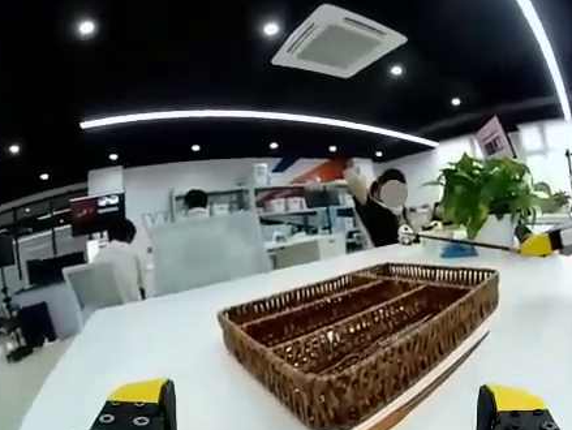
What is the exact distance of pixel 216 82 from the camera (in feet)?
9.904

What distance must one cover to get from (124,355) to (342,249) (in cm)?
317.4

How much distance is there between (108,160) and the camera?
4624 millimetres

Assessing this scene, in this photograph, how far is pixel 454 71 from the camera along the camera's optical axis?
109.28 inches

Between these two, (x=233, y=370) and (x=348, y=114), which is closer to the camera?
(x=233, y=370)

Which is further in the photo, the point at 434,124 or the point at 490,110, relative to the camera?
the point at 434,124

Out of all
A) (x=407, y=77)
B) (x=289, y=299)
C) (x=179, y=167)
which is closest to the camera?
(x=289, y=299)

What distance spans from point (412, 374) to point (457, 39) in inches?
131.31

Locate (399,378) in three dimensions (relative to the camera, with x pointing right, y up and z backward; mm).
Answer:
(89, -132, -180)

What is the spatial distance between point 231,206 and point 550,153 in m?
6.317

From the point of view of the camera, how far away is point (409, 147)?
548.6 centimetres

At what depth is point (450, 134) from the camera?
4.646 meters

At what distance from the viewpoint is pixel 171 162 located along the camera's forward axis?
212.22 inches

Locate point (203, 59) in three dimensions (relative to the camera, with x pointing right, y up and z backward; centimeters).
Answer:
(-92.8, 167.7, -252.4)

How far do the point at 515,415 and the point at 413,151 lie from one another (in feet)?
20.681

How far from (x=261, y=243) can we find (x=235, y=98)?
2992mm

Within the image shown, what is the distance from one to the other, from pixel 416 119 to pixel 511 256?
15.198 ft

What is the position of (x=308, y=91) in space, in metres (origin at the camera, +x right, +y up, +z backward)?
(0.249, 1.715, -3.545)

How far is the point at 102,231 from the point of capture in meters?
2.383

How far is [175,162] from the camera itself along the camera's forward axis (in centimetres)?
542.7

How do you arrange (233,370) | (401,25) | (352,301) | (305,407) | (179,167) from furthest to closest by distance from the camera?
1. (179,167)
2. (401,25)
3. (352,301)
4. (233,370)
5. (305,407)

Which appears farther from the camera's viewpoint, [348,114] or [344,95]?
[348,114]

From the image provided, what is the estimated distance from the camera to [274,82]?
127.33 inches
